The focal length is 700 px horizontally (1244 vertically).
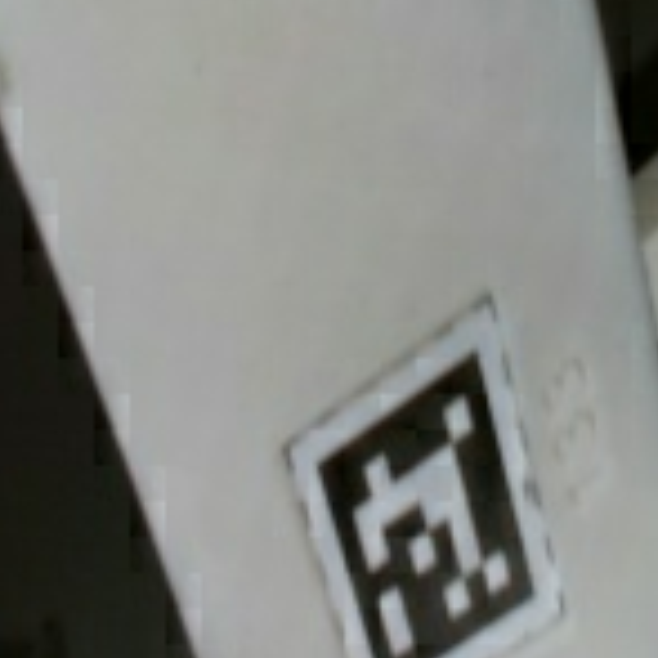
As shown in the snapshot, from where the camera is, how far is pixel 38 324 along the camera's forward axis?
0.906 ft

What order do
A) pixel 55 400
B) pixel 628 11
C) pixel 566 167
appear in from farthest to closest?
1. pixel 55 400
2. pixel 628 11
3. pixel 566 167

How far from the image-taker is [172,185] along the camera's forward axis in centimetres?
7.7

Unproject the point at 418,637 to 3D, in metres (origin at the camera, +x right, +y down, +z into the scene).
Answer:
(0.011, 0.021, 0.086)

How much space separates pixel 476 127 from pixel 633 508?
32 mm

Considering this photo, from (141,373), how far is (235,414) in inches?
0.42

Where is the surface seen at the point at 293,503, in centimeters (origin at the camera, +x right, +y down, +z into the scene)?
(-0.4, 1.2, 8.4)

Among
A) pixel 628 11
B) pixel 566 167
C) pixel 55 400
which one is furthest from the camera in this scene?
pixel 55 400

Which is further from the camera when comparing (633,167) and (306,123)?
(633,167)

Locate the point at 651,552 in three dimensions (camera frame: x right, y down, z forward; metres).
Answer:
(0.038, 0.015, 0.081)

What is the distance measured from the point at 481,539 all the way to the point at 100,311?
0.046m

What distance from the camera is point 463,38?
0.070 metres

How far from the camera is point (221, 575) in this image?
3.41 inches

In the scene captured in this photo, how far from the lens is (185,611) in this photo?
0.287 ft

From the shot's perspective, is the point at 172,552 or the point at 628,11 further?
the point at 628,11

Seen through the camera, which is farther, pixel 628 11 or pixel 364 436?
pixel 628 11

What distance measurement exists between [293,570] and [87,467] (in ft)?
0.729

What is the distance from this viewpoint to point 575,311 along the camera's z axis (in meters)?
0.075

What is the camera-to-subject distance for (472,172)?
7.3 centimetres

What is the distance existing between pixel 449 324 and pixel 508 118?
0.56 inches

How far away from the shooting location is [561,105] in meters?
0.071

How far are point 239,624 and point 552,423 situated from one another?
0.131 ft

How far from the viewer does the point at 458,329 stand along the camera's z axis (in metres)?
0.077
